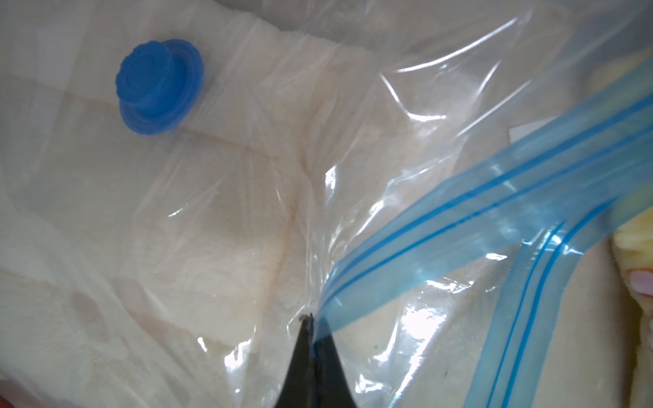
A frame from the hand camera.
(1) 10 centimeters of clearance, enough for the round blue valve cap at [160, 77]? Yes or no?
Solution: yes
(2) How far off is the round blue valve cap at [160, 77] from whoever took this picture in cm? Leave out the unit.
Solution: 13.6
